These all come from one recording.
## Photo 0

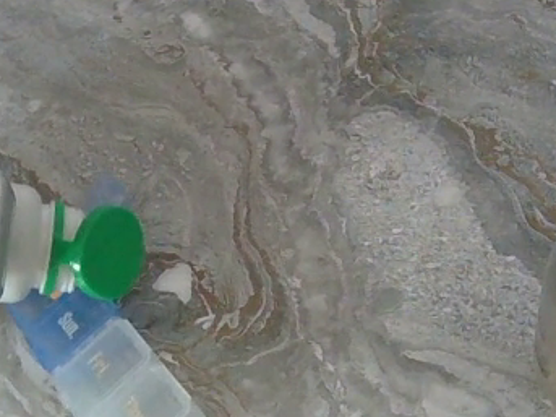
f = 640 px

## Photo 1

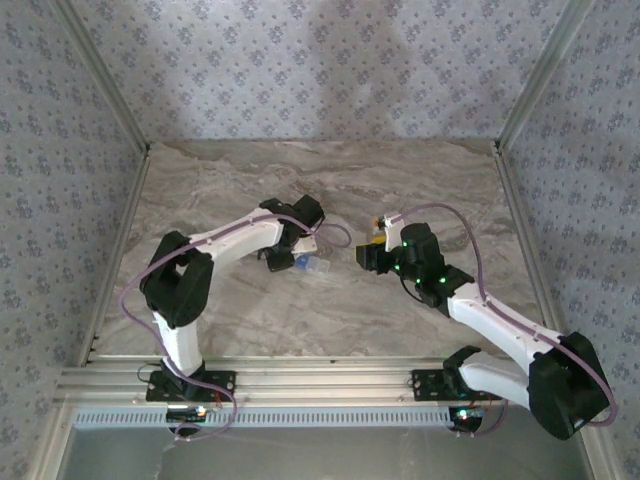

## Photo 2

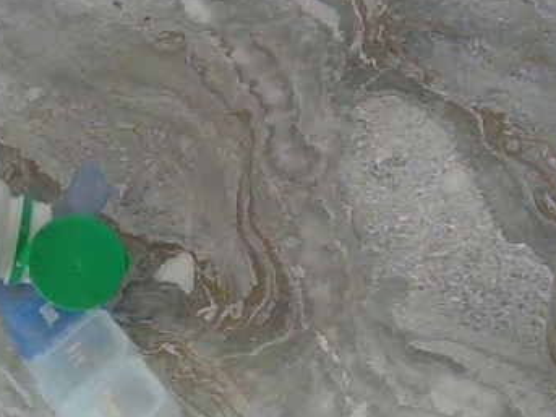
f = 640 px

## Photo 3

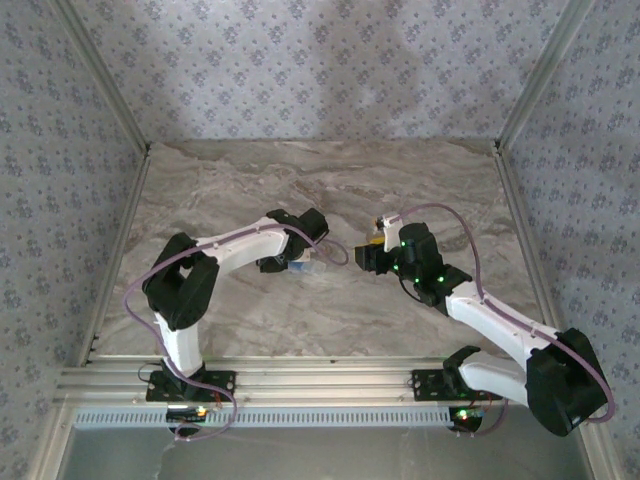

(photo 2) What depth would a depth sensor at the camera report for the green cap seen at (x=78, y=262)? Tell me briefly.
Approximately 23.4 cm.
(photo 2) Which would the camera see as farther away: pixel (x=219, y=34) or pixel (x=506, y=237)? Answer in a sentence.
It would be pixel (x=219, y=34).
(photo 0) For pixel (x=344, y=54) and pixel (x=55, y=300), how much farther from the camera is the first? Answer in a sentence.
It's 8.4 cm farther away.
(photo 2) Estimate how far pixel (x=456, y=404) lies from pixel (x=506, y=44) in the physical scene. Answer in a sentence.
My estimate is 17.2 cm.
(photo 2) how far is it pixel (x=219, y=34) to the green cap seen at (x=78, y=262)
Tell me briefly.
Somewhere around 18.5 cm.
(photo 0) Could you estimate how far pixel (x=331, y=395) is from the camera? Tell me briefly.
24.3 cm or so.
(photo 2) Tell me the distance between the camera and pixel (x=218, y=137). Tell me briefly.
About 32.6 cm from the camera.
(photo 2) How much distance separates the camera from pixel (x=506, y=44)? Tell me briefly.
Roughly 30.5 cm from the viewpoint.
